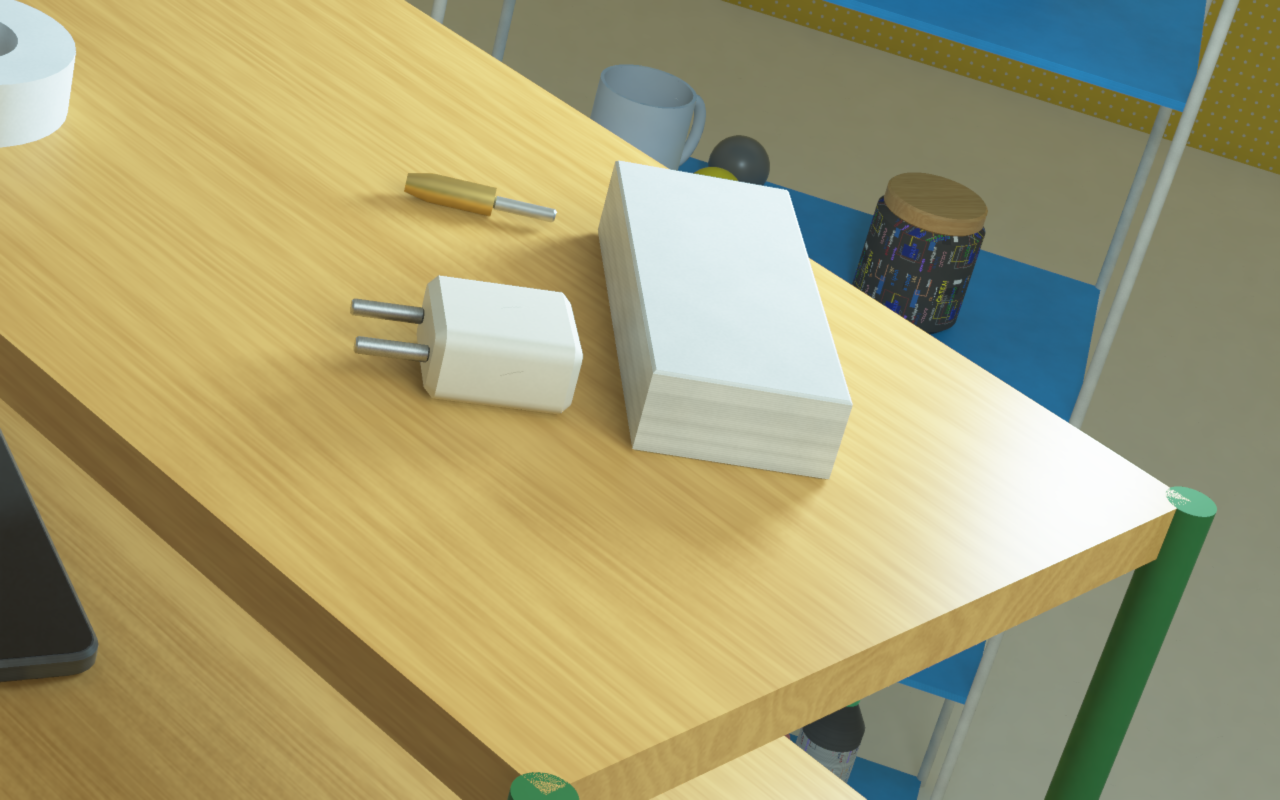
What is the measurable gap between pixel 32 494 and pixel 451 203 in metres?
0.192

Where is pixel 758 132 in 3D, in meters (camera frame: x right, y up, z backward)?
(0.169, 0.382, -3.736)

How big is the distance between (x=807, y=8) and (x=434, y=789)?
346.2cm

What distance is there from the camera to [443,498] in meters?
0.614

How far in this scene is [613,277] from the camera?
0.716 m

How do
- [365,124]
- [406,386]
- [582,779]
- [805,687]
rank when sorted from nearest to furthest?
1. [582,779]
2. [805,687]
3. [406,386]
4. [365,124]

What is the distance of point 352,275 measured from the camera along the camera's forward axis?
69.8 centimetres

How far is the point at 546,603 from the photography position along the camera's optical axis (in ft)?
1.927

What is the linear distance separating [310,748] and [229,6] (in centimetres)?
23.9

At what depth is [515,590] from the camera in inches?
23.18

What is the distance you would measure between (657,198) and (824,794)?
7.82 inches

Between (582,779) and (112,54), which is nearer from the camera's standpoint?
(582,779)

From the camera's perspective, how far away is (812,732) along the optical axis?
2.350 meters

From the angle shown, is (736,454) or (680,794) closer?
(736,454)

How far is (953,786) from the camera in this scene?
98.25 inches

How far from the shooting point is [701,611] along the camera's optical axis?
59.9 cm

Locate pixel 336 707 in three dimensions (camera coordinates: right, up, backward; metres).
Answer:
(-0.091, -0.092, -0.782)

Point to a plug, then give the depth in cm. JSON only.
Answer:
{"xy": [470, 196], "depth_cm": 74.1}
